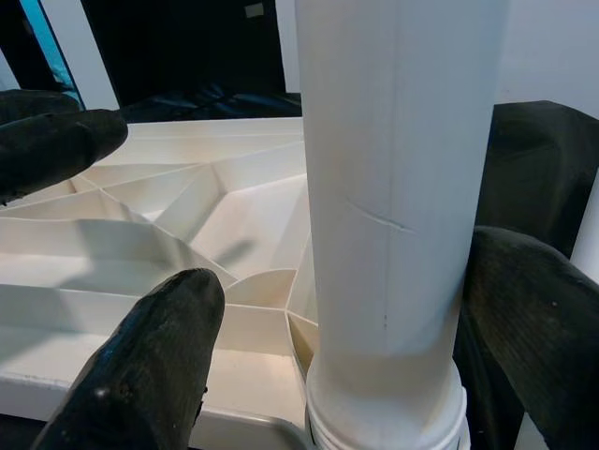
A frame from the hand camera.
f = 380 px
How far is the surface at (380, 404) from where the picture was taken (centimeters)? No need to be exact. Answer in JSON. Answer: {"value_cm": 10}
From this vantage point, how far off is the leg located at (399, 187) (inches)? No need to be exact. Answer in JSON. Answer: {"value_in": 3}
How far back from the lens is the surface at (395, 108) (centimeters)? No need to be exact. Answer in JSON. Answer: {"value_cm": 6}
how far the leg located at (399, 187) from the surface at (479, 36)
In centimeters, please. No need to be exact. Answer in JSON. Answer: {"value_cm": 3}
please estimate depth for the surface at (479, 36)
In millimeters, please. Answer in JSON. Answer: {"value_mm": 62}
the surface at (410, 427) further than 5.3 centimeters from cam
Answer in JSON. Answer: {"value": true}
